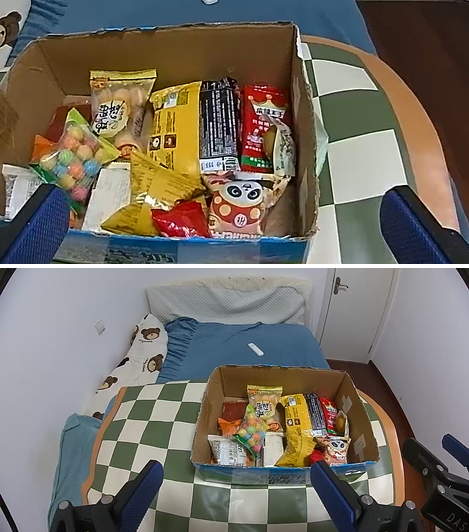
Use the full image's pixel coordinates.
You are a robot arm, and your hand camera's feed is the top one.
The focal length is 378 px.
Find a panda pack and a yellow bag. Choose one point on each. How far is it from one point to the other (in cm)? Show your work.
Panda pack: pixel (238, 205), depth: about 32.0 cm
Yellow bag: pixel (174, 132), depth: about 40.3 cm
Gap across the image: about 8.6 cm
Depth gap = 40.3 - 32.0 = 8.3 cm
Straight-line distance = sqrt(gap across the image^2 + depth gap^2) = sqrt(8.6^2 + 8.3^2) = 12.0 cm
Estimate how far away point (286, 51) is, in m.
0.43
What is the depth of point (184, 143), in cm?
39.3
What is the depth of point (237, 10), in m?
1.23
